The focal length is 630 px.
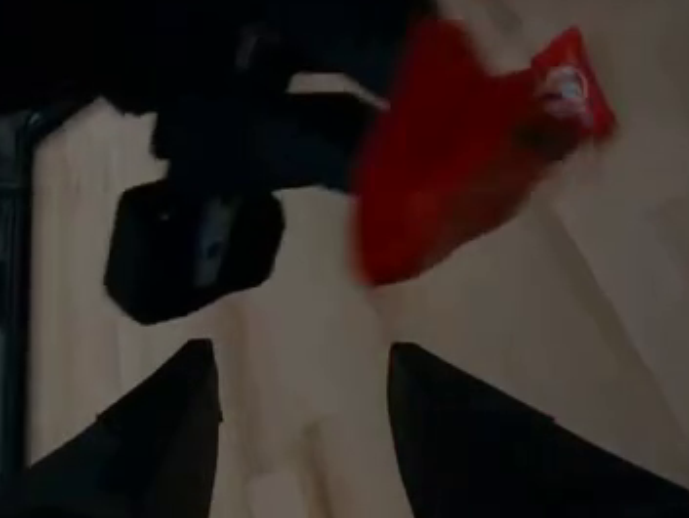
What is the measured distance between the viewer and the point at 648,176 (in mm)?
427

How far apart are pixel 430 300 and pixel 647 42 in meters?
0.230

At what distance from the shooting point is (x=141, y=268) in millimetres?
185

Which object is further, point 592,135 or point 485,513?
point 592,135

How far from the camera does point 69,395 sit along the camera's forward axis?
0.588 metres

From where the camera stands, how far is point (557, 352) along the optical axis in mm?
406

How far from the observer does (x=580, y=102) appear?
0.458m

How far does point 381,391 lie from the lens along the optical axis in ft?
1.463

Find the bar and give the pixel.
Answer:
[469,143]

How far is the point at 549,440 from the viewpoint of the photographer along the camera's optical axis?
75 millimetres

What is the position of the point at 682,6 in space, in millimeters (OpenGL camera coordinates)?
(227, 171, -466)

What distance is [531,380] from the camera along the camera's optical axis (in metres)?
0.406

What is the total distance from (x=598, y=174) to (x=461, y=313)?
12.7 cm

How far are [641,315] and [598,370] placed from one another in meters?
0.040

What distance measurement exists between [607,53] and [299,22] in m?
0.401

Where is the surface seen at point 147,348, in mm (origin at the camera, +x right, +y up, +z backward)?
(-182, -83, -564)

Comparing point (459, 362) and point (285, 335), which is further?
point (285, 335)

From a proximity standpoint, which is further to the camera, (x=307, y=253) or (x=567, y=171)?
(x=307, y=253)
